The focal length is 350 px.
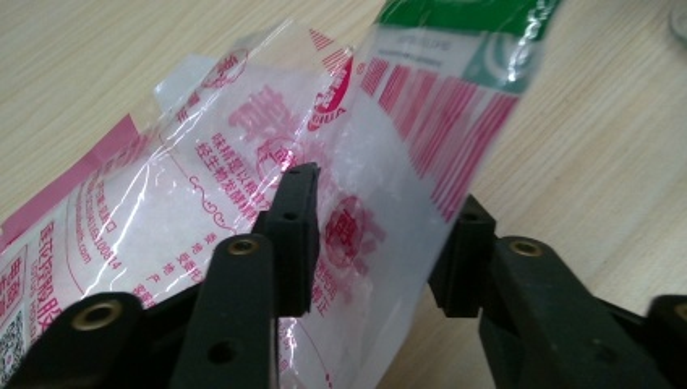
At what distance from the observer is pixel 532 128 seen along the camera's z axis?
5.39 inches

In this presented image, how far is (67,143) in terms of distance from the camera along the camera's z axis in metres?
0.19

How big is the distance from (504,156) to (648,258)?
2.15 inches

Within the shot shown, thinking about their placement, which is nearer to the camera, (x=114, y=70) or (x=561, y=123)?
(x=561, y=123)

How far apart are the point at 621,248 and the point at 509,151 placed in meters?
0.05

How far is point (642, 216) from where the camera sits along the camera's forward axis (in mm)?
115

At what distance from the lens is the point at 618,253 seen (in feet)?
0.37

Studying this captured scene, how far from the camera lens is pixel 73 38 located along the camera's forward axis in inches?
9.43

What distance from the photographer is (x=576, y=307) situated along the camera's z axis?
0.06 m

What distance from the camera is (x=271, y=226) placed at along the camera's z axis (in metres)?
0.07

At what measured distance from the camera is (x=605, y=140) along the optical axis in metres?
0.13

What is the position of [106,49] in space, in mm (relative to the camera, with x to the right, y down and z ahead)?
(-153, -94, 224)

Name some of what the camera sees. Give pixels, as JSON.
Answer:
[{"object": "bag", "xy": [243, 162]}]

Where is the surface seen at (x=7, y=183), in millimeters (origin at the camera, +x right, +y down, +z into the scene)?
(-179, -6, 187)

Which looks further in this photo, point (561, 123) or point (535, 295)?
point (561, 123)

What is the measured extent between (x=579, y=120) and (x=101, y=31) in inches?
11.25

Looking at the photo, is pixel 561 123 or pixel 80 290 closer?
pixel 80 290

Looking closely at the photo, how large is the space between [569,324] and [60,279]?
12.8 cm
